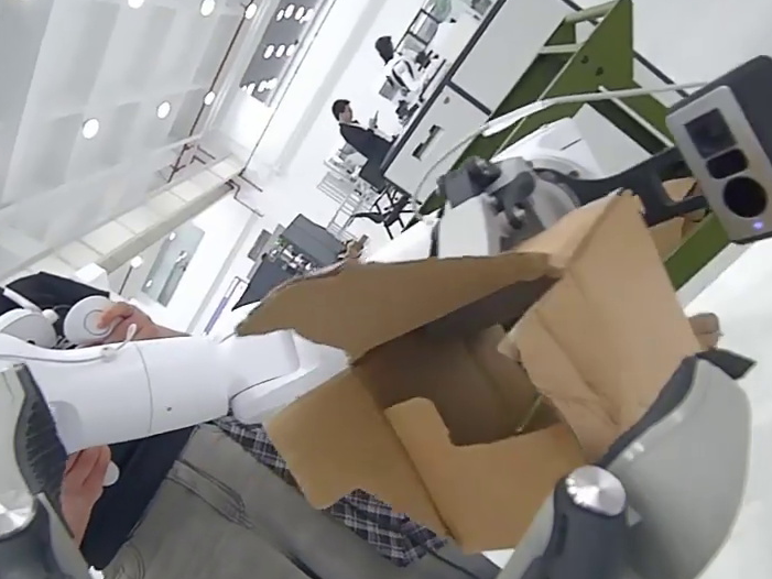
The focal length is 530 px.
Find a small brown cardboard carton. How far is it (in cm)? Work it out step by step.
Location: (488, 377)
Edges: (278, 447), (692, 332)
Size in pixels = sqrt((692 - 278)^2 + (447 - 332)^2) = 430 px
True size: about 14.2 cm
Depth = focal length * true size / size in pixels = 530 * 14.2 / 430 = 17.5 cm
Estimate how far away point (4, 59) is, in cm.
399.0
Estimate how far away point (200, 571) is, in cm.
63.1
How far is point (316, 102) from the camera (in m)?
5.575
